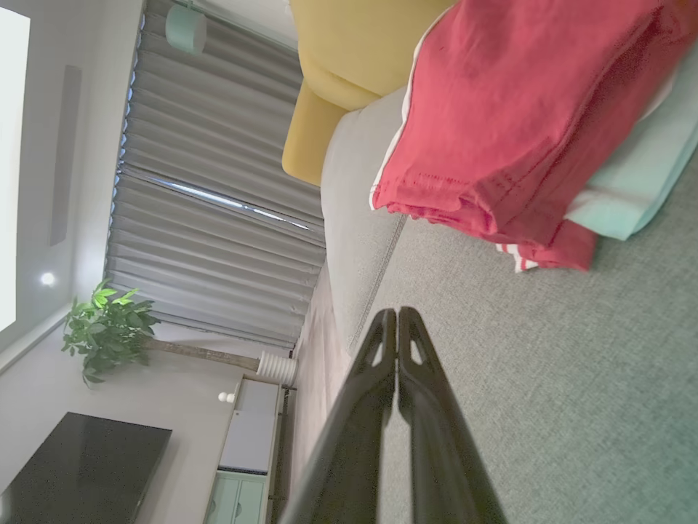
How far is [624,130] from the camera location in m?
0.12

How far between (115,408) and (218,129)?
2.50 metres

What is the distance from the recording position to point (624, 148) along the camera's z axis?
12.6 cm

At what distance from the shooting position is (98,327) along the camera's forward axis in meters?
3.09

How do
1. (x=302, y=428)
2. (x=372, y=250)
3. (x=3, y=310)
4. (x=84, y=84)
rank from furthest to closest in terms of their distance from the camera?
(x=84, y=84)
(x=3, y=310)
(x=302, y=428)
(x=372, y=250)

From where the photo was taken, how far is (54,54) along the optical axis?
279.5cm

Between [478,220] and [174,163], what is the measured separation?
3.93 m

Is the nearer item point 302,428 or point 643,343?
point 643,343

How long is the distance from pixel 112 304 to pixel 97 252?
754 mm

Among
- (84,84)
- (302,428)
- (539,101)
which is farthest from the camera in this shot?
(84,84)

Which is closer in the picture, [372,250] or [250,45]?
[372,250]

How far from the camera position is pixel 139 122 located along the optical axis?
11.409 feet

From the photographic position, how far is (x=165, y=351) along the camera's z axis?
3495 mm

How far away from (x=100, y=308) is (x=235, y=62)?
240.2 centimetres

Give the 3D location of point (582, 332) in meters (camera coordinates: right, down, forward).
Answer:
(0.095, 0.028, 0.133)

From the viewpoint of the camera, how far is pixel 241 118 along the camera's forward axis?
3503 millimetres

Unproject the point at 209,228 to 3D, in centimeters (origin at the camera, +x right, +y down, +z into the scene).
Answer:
(-138.7, -32.1, 381.3)

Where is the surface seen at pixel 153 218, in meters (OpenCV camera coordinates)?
(-1.880, -0.409, 3.746)

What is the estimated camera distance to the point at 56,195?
3272 millimetres

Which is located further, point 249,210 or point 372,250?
point 249,210

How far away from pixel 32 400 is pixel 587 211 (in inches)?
144.15

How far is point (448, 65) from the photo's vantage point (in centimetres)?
18.8

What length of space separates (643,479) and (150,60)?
13.422 feet
